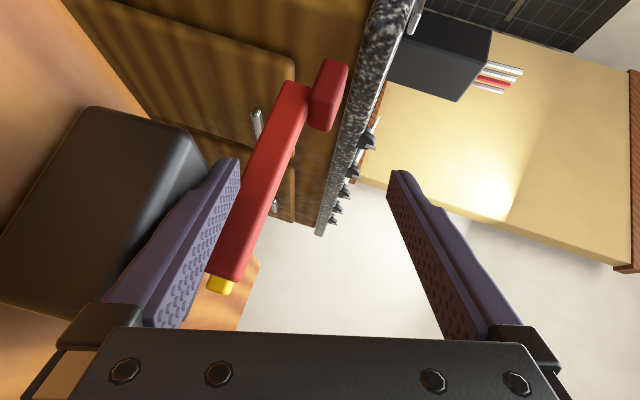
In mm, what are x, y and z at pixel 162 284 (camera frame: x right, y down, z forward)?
(-41, 22, 83)

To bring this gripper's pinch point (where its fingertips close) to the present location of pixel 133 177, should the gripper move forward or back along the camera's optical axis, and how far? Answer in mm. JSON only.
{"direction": "back", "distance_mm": 55}

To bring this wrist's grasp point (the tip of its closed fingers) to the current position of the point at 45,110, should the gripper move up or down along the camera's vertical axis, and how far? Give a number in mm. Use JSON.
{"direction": "up", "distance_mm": 20}

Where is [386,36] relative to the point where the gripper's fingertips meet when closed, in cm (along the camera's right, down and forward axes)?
(7.2, -15.9, 16.3)

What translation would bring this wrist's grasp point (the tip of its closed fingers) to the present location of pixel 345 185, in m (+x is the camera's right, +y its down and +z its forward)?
(0.065, -0.024, 0.614)

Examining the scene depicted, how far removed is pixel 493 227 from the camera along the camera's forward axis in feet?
5.395

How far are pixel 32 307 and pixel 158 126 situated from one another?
71 millimetres

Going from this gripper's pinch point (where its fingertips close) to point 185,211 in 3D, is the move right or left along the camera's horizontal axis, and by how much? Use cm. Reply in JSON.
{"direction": "left", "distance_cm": 4.5}

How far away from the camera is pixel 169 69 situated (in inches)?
19.89

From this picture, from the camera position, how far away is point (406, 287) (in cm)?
151.2

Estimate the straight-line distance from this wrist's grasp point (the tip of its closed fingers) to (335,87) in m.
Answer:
0.066

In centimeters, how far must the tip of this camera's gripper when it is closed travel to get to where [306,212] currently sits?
91.2

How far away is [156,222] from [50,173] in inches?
1.55

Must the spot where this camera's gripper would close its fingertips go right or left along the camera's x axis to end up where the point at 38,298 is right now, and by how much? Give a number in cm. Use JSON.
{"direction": "left", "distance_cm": 8.3}

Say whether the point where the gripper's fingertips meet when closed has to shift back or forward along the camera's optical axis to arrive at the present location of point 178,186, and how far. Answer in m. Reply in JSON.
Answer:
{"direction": "back", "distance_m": 0.045}

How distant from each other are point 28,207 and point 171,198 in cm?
4.4

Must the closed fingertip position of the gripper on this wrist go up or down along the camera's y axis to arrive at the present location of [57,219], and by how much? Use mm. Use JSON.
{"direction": "down", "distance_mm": 18}

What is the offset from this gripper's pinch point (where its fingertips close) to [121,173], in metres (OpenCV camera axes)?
(-0.068, 0.002, -0.055)

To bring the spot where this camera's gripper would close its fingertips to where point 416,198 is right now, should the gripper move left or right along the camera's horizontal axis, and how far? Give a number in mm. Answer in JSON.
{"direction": "right", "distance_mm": 44}

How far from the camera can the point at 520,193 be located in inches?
59.75
